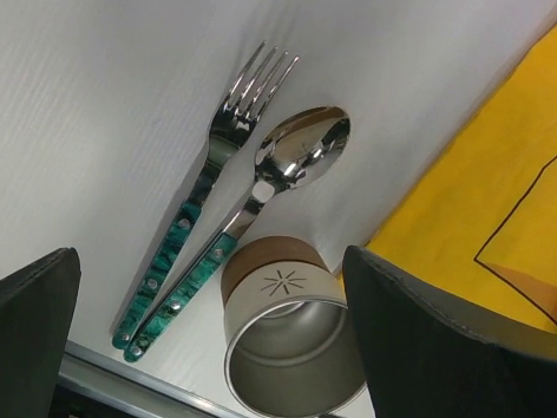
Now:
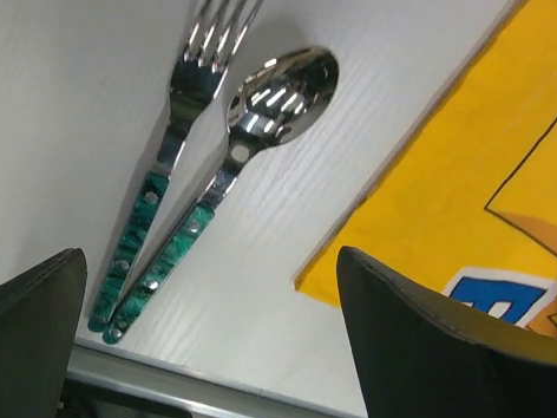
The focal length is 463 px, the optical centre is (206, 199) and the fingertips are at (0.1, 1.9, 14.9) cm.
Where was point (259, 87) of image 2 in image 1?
[282, 136]
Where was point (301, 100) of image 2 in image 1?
[319, 148]
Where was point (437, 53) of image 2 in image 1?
[433, 120]
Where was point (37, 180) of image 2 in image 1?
[87, 199]
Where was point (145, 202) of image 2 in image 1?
[179, 227]
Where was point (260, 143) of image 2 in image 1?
[280, 184]
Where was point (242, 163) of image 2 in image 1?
[264, 201]
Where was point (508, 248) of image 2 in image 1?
[497, 299]
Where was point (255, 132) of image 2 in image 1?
[277, 175]
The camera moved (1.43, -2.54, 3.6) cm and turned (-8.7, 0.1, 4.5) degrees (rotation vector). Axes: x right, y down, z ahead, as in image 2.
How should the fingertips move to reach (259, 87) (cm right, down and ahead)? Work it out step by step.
Same point in image 1: (282, 136)
Lens distortion: small
With the camera's turn undone = (282, 136) rotated by (8.7, -0.1, -4.5) degrees = (276, 56)
Parallax in y = 56 - 87 = -31 px
Pixels from centre = 56 - 199 = -143 px
Depth = (focal length * move down - pixels from centre * move ahead) / parallax = (463 * (-2.54) - (-143) * 3.6) / (-31) = (-1176.02 - (-514.8)) / (-31) = -661.22 / (-31) = 21.3 cm
Right of the camera = (x - centre x) * depth / focal length = (259 - 206) * 21.3 / 463 = 2.4 cm
Down from the camera = (y - centre y) * depth / focal length = (87 - 199) * 21.3 / 463 = -5.2 cm
From the fingertips = (right, down, depth) - fingertips = (2.4, -5.2, 21.3) - (0.1, 1.9, 14.9) = (2.3, -7.1, 6.4) cm
If I closed now, would that point be between the fingertips? no
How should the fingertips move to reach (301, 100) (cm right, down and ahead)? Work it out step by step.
Same point in image 1: (319, 148)
Lens distortion: small
With the camera's turn undone = (319, 148) rotated by (8.7, -0.1, -4.5) degrees = (314, 66)
Parallax in y = 66 - 100 = -34 px
Pixels from centre = 66 - 199 = -133 px
Depth = (focal length * move down - pixels from centre * move ahead) / parallax = (463 * (-2.54) - (-133) * 3.6) / (-34) = (-1176.02 - (-478.8)) / (-34) = -697.22 / (-34) = 20.5 cm
Right of the camera = (x - centre x) * depth / focal length = (301 - 206) * 20.5 / 463 = 4.2 cm
Down from the camera = (y - centre y) * depth / focal length = (100 - 199) * 20.5 / 463 = -4.4 cm
From the fingertips = (right, down, depth) - fingertips = (4.2, -4.4, 20.5) - (0.1, 1.9, 14.9) = (4.1, -6.3, 5.6) cm
If I closed now, would that point be between the fingertips? no
